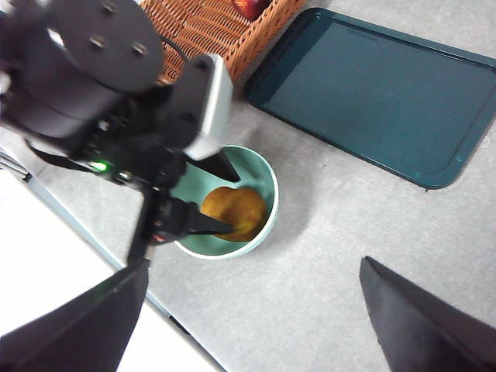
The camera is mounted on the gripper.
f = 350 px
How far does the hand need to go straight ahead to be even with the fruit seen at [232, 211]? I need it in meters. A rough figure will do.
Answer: about 0.21 meters
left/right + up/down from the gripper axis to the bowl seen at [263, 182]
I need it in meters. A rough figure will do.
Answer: right by 0.01 meters, down by 0.06 meters
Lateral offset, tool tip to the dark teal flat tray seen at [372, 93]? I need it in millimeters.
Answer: right by 135 millimeters
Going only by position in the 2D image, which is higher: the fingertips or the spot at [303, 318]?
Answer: the fingertips
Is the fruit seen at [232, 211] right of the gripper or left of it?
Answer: left
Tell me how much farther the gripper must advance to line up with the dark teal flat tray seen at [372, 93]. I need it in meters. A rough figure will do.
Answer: about 0.31 meters
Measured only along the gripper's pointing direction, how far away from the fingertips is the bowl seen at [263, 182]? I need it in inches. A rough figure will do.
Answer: about 10 inches
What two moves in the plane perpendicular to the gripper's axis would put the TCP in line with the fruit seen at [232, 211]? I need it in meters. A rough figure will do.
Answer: left by 0.02 meters, down by 0.08 meters
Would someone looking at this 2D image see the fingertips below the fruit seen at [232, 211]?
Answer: yes
